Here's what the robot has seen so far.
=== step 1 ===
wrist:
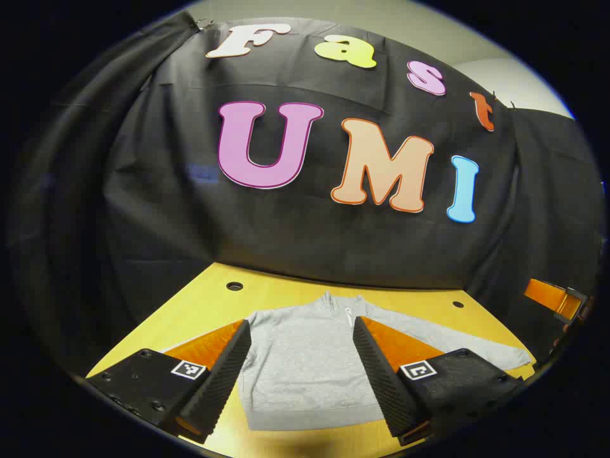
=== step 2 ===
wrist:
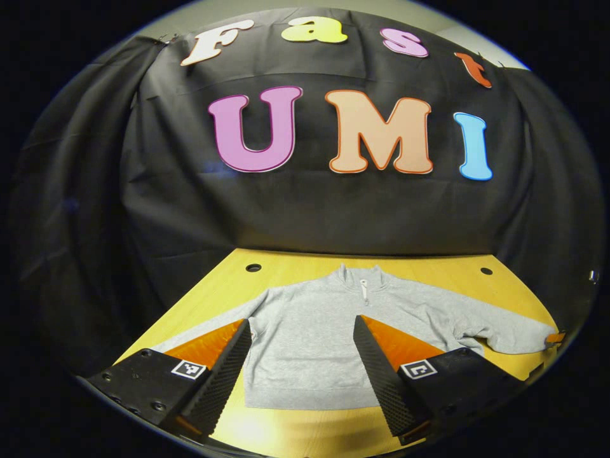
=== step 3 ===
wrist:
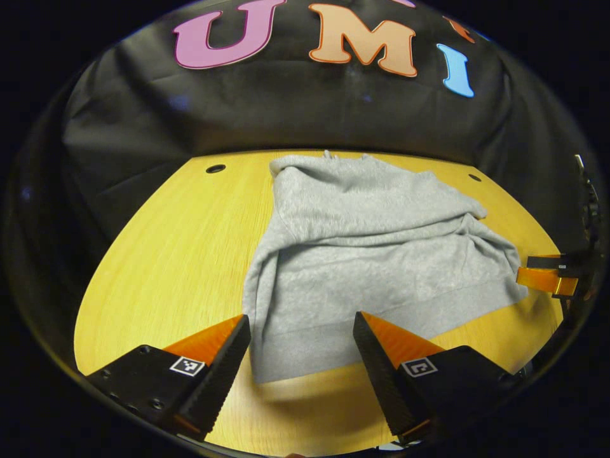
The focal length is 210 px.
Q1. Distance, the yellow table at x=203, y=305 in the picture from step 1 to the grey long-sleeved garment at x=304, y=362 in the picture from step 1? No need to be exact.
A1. 298 millimetres

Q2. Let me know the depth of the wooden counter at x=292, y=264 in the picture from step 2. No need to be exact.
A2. 645 millimetres

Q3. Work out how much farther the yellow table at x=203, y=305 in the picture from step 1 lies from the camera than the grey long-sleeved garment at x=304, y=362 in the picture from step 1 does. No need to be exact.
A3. 118 millimetres

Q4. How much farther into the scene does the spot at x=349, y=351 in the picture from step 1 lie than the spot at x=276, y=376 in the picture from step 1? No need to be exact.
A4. 87 millimetres

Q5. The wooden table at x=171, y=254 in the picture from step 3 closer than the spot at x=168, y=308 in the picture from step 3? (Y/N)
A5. N

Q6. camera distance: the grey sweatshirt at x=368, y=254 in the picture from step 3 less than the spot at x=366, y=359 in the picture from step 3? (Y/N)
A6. N

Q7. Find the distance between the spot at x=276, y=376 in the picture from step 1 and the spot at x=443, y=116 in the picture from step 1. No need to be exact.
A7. 988 millimetres

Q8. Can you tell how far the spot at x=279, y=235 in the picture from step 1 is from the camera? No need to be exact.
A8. 634 millimetres

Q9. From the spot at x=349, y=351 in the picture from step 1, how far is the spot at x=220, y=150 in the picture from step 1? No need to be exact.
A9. 713 millimetres

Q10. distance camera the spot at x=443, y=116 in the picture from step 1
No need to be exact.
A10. 506 millimetres

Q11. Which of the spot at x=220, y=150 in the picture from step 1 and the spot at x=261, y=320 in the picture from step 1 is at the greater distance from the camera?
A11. the spot at x=220, y=150 in the picture from step 1

